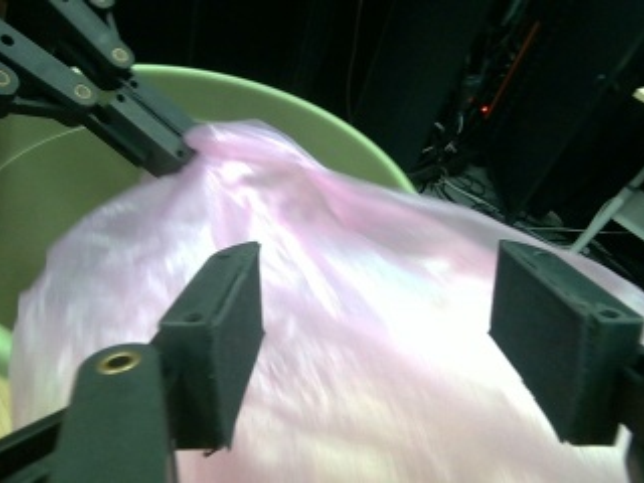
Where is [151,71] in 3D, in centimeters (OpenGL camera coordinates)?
(-9.9, 10.0, -25.9)

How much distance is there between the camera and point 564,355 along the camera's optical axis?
0.239 ft

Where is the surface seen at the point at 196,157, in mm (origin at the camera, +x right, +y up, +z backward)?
(-52, 35, -183)

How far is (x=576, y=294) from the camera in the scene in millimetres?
73

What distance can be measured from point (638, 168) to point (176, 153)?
1845mm

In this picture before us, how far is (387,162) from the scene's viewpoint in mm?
252

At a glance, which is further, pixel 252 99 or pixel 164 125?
pixel 252 99

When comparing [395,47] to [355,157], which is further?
[395,47]

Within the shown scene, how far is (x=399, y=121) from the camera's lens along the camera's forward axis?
5.138ft

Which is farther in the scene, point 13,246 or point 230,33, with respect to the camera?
point 230,33

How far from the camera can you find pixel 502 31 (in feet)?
5.415

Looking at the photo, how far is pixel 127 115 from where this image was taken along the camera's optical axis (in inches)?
6.50

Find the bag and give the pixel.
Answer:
(318,212)

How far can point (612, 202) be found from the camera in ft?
5.134

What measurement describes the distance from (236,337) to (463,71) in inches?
71.49

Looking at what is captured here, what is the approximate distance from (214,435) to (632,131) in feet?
6.268

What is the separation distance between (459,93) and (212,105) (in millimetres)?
1652

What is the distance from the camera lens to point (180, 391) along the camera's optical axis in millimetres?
68
